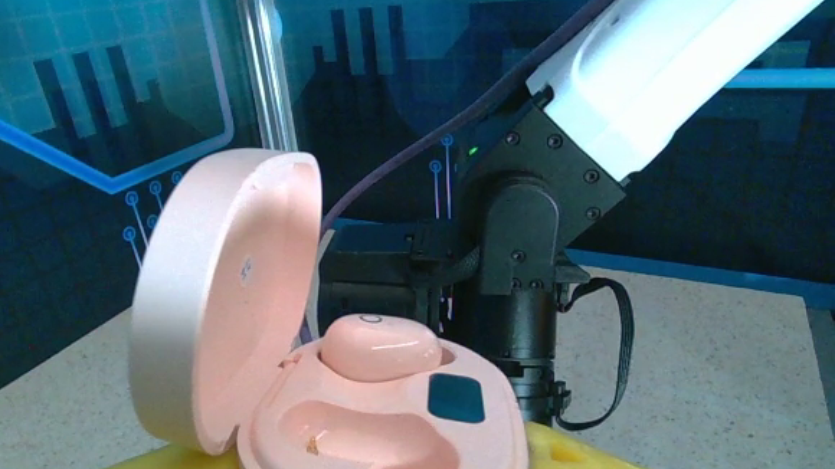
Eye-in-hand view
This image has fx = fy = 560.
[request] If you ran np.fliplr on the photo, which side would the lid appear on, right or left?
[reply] right
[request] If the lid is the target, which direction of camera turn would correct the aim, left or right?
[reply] left
